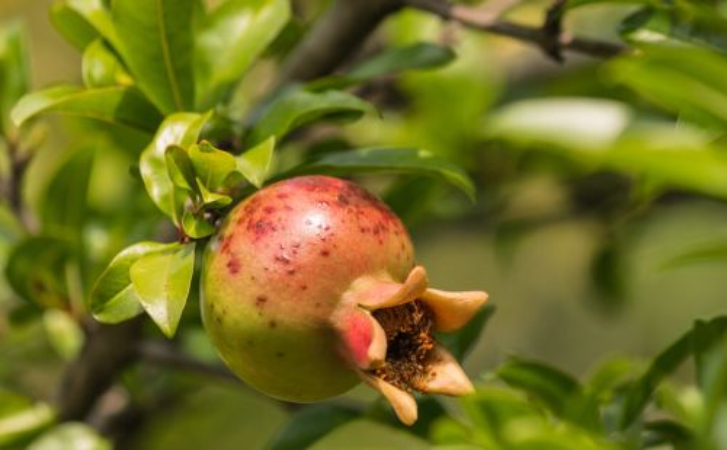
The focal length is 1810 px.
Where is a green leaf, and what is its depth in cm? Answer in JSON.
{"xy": [388, 165], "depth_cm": 54.3}
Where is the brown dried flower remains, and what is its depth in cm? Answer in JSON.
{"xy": [406, 345], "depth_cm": 50.6}
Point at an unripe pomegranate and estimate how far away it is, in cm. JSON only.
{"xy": [327, 299], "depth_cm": 49.2}
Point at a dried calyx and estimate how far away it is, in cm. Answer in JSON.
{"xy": [406, 338], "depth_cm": 50.7}
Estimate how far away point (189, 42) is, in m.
0.58
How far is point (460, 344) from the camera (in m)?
0.60
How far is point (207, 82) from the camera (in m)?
0.59
